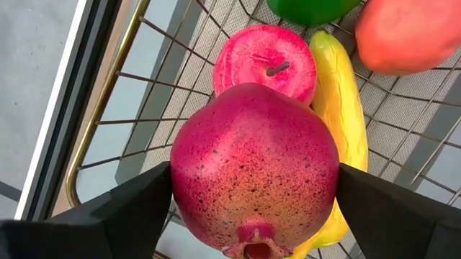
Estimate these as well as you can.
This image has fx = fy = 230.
With pixel x growing to the right, is the x of the red apple minus the x of the banana negative or positive?
negative
Where would the banana land, bottom or top, once the image is given a quarter-turn counterclockwise?
top
Would the banana lead if the red pomegranate and the banana got reeled in toward the camera together?
no
Compared with the banana, does the red pomegranate have more room between it and the photo's bottom edge?
no
